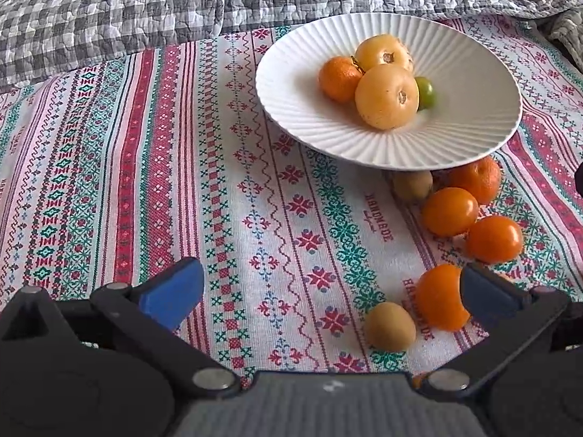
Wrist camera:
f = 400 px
Should a planner that only sees the left half of the picture be able to grasp the tan fruit at x=387, y=91? no
Should the camera swing left or right to bring the tan fruit at x=387, y=91 toward the centre of the view? right
